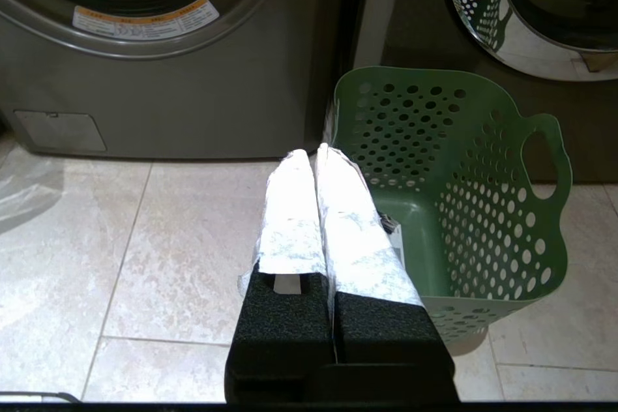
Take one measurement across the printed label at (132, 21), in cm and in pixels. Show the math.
Real span ~ 24.5 cm
Edges: (74, 26), (218, 15)
Span in the image = sqrt((218 - 74)**2 + (26 - 15)**2) = 144 px
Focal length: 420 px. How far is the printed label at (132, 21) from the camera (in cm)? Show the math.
Distance from the camera = focal length * real span / span in the image = 420 * 24.5 / 144 = 71.5 cm
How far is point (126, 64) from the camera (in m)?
0.732
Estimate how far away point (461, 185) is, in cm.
75.3
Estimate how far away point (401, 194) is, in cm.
88.0
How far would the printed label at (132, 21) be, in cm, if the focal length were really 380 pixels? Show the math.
Distance from the camera = focal length * real span / span in the image = 380 * 24.5 / 144 = 64.7 cm
